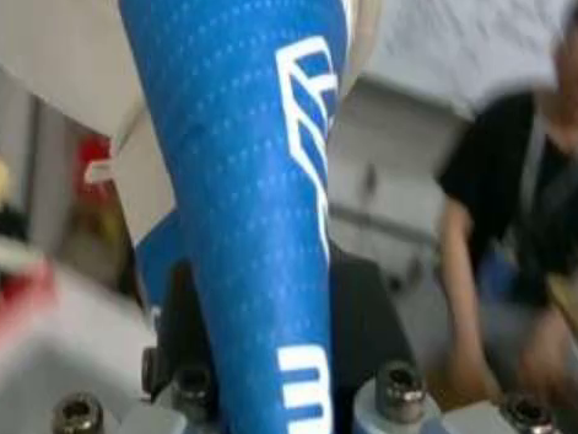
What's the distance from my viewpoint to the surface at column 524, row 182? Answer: ~1.72 m
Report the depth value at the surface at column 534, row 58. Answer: ~2.53 m
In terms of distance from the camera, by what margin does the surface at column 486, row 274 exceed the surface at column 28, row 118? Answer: ~0.24 m
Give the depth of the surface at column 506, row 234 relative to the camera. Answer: ~1.76 m
